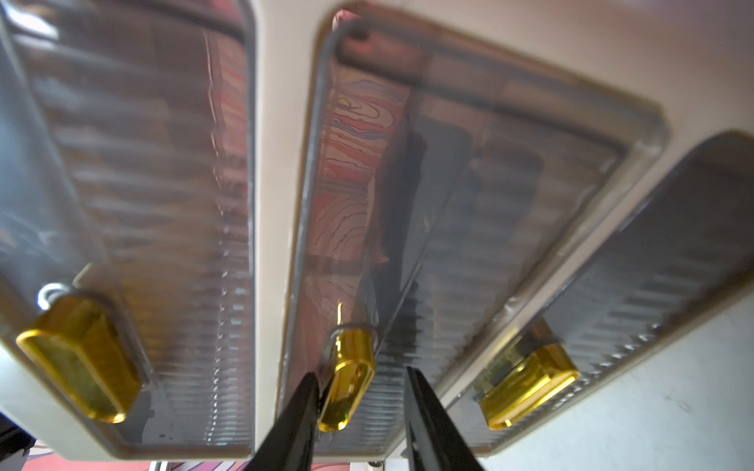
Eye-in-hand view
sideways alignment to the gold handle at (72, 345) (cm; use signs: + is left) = 7
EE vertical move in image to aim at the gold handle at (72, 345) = up
